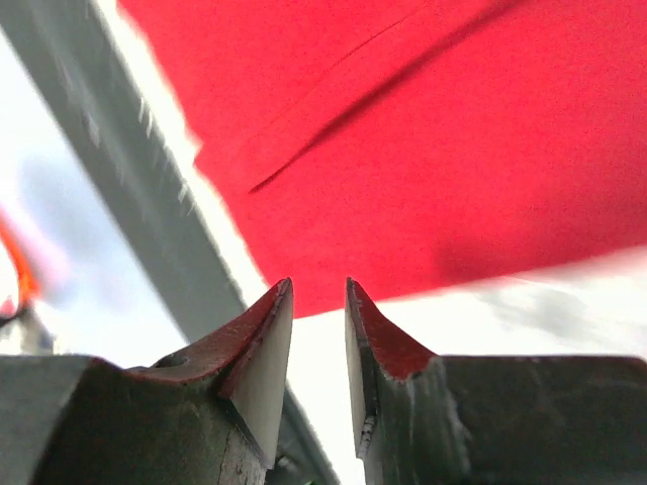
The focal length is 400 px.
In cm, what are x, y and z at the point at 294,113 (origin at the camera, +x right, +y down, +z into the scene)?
(-2.0, -6.7, 21.0)

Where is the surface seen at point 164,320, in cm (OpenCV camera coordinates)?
(-17.7, 8.5, 41.8)

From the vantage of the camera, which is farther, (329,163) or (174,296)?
(174,296)

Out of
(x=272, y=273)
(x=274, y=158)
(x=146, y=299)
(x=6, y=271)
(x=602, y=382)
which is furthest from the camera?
(x=6, y=271)

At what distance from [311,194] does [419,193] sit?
6.5cm

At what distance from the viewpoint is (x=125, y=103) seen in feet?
0.921

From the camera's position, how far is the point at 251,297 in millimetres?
313

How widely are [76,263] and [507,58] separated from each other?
50.8 centimetres

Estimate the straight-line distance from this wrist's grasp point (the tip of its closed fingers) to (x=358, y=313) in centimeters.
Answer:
4.4

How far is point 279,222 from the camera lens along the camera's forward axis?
0.256 m

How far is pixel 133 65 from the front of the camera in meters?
0.259

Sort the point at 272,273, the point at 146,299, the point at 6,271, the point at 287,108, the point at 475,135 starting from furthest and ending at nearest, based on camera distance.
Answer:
1. the point at 6,271
2. the point at 146,299
3. the point at 272,273
4. the point at 287,108
5. the point at 475,135

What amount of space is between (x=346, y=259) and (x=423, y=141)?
3.46 inches

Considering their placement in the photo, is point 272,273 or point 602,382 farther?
point 272,273

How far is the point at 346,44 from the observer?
0.178 metres

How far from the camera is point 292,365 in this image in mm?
327

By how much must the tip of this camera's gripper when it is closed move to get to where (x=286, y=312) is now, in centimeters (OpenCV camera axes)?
(-1.0, 0.6, -1.4)

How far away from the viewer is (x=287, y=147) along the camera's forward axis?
0.733ft

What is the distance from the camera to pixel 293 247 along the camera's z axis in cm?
26.0

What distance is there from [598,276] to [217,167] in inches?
8.71

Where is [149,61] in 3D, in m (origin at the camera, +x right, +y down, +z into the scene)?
(-0.116, -0.114, 0.250)

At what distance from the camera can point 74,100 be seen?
0.312 metres

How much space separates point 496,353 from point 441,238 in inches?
2.86

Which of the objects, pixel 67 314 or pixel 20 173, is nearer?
pixel 20 173

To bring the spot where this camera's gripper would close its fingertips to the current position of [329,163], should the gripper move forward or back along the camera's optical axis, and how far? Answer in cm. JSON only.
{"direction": "forward", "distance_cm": 6.5}

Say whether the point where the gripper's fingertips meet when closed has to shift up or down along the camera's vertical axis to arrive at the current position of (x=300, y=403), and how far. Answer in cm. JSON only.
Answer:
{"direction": "down", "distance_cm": 12.6}

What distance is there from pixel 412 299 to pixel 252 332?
0.492 feet
